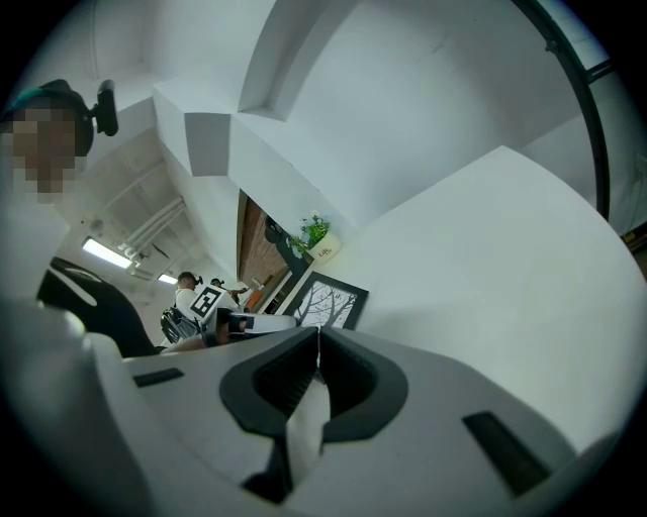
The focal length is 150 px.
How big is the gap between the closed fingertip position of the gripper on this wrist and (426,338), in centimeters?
11.3

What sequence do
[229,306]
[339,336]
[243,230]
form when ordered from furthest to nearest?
1. [243,230]
2. [229,306]
3. [339,336]

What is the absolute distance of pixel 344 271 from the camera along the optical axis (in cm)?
40.5

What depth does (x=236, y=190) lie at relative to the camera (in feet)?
3.13

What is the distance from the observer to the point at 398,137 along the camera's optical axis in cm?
40.9

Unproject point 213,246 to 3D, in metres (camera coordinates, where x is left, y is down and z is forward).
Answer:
(2.262, -0.183, 2.757)

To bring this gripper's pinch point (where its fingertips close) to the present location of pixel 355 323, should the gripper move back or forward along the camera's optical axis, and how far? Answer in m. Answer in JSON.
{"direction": "forward", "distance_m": 0.113}

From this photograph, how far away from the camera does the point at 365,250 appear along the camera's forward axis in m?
0.39

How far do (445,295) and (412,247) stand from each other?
123 millimetres

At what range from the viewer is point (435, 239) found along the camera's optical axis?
0.699 feet

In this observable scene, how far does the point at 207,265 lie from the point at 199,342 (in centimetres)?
517.5

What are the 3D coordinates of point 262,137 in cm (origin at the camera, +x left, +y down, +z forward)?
(23.2, -44.6, 47.2)

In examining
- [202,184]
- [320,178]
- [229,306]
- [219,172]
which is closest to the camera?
[229,306]

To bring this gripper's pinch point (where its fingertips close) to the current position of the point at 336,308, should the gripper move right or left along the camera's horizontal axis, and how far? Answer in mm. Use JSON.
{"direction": "right", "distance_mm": 27}

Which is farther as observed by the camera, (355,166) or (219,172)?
(219,172)

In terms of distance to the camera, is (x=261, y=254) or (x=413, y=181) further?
(x=261, y=254)

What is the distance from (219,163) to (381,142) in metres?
0.79

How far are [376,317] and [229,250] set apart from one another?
2.60 meters

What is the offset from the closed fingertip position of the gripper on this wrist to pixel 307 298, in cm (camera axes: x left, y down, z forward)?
(2.1, 2.0, 15.1)

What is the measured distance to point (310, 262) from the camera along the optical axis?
0.92m

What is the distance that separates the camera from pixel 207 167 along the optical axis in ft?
2.11

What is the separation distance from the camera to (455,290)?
13.3cm

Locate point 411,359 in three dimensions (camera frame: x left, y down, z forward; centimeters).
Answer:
(-4.2, 5.0, 5.9)

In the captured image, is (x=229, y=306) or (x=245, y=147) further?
(x=245, y=147)

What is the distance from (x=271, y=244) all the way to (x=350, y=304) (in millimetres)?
1510

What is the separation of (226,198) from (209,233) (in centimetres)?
159.2

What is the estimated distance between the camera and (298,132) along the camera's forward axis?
56.5 centimetres
